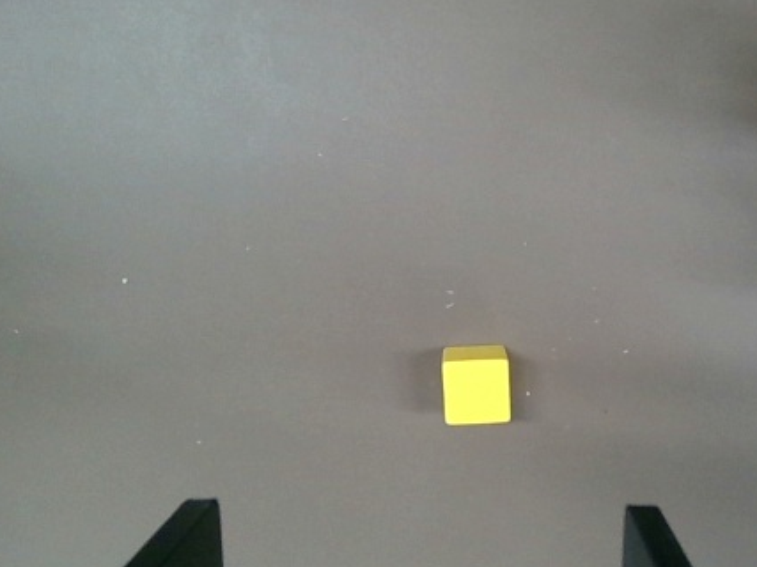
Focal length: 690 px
1. In this wrist-cam shot, is the yellow block right of the fingers? (yes/no)
Yes.
2. What's the camera's distance to the yellow block (inches)? Digits only.
20.4
